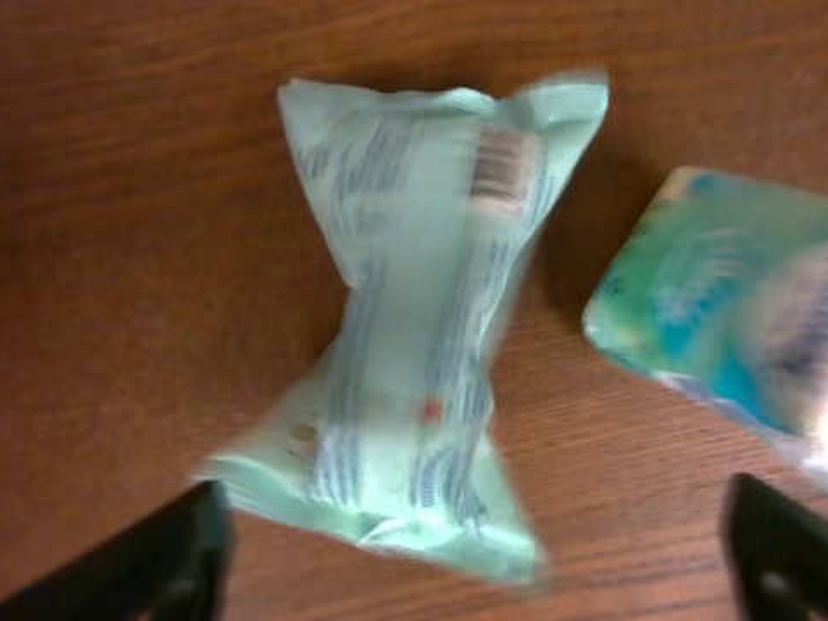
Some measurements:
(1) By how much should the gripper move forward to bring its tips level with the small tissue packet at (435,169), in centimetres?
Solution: That'd be 6.1 cm.
